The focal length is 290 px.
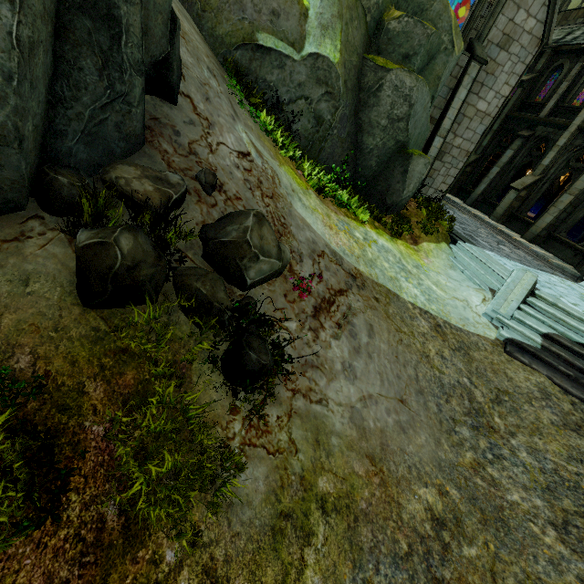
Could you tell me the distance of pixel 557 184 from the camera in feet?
89.2

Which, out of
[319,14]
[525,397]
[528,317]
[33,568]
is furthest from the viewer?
[528,317]

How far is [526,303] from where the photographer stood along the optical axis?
8578 millimetres

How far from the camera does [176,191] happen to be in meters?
3.79

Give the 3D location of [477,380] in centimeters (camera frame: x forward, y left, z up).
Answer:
(624, -397, -190)

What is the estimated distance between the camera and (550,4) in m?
11.7

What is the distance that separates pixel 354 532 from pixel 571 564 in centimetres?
291

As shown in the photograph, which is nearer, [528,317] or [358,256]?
[358,256]

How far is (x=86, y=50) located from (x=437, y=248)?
10741mm

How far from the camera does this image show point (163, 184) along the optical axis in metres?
3.76

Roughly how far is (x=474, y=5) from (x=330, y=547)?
17.9 m

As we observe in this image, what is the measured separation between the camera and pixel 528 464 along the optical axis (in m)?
4.93

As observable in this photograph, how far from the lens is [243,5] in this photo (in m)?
6.90

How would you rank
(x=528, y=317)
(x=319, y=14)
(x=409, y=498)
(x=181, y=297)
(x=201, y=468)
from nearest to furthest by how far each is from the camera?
(x=201, y=468) → (x=181, y=297) → (x=409, y=498) → (x=319, y=14) → (x=528, y=317)

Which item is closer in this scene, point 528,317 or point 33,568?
point 33,568

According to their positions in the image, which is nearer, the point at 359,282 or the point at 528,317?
the point at 359,282

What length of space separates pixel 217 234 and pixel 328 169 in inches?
253

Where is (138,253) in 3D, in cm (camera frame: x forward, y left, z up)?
(273, 144, 36)

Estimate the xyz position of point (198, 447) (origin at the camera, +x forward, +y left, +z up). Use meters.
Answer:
(2.80, 0.90, -1.49)

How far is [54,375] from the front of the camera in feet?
7.99

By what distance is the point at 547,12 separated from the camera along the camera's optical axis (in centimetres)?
1190

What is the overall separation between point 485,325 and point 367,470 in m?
6.15

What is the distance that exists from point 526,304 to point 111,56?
35.4 ft
